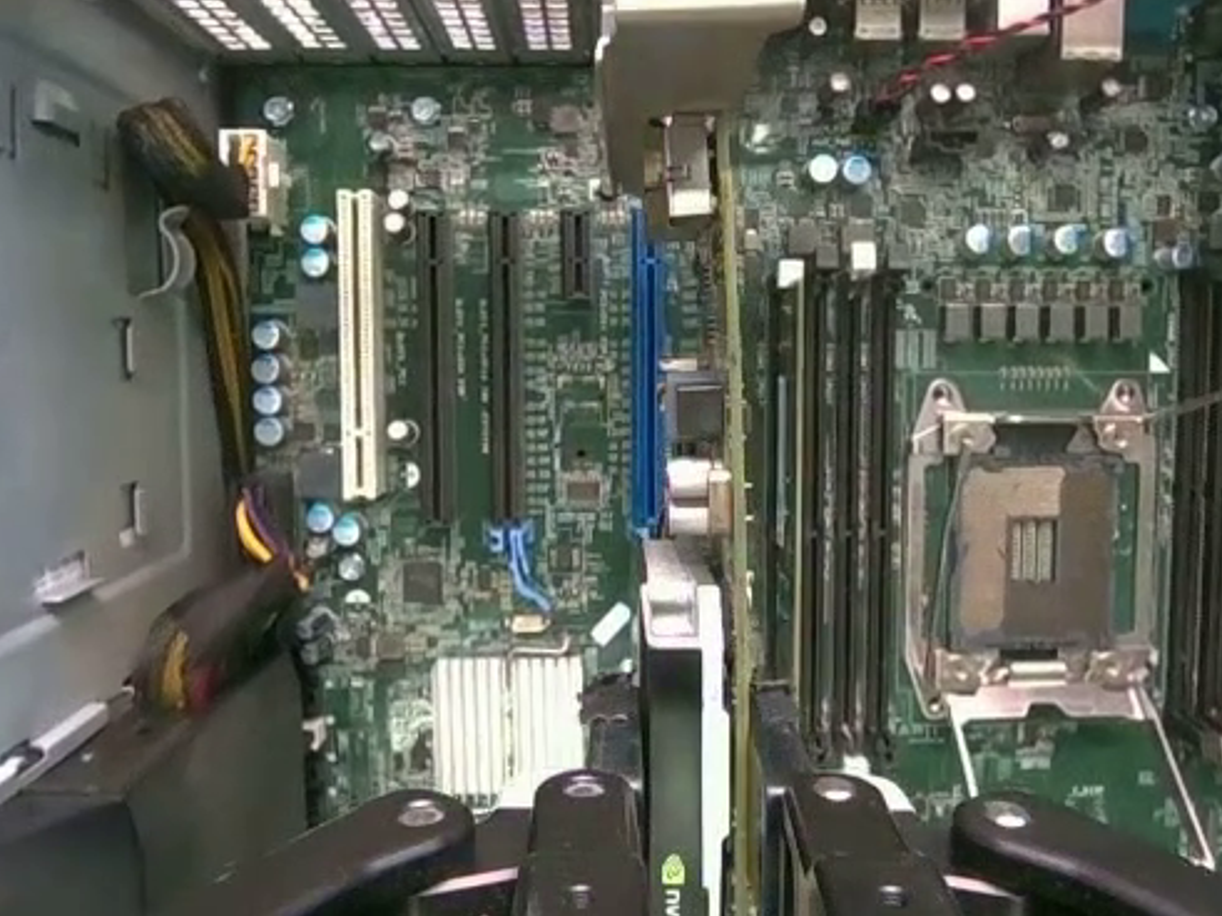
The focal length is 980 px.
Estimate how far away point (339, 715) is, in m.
0.290
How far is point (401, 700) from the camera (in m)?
0.290
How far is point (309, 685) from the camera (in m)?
0.288
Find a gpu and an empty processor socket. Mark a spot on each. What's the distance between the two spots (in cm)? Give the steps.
Gpu: at (680, 670), depth ≈ 13.3 cm
Empty processor socket: at (1034, 548), depth ≈ 29.3 cm
Offset across the image ≈ 11.4 cm
Depth offset = 29.3 - 13.3 = 16.0 cm
Total distance = sqrt(offset across the image^2 + depth offset^2) = sqrt(11.4^2 + 16.0^2) = 19.6 cm
